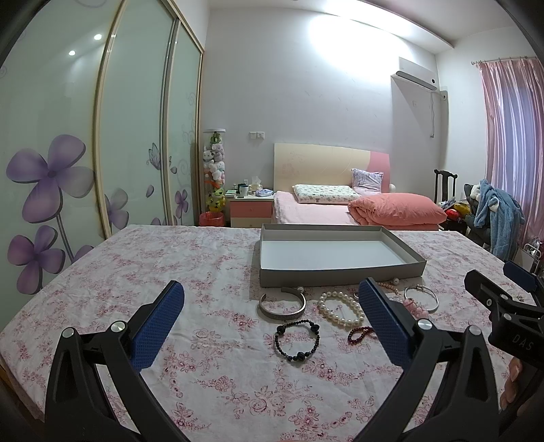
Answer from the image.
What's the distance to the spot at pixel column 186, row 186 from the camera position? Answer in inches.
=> It's about 77.2 in away.
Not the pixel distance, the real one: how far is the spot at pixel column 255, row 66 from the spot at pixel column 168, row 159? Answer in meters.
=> Roughly 1.537 m.
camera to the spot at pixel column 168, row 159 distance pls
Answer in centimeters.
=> Maybe 144.8 cm.
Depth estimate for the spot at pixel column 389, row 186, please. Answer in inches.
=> Roughly 92.4 in from the viewpoint.
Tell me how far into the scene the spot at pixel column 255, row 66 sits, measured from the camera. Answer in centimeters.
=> Close to 195.3 cm.
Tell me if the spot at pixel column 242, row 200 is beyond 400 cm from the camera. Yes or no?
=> no
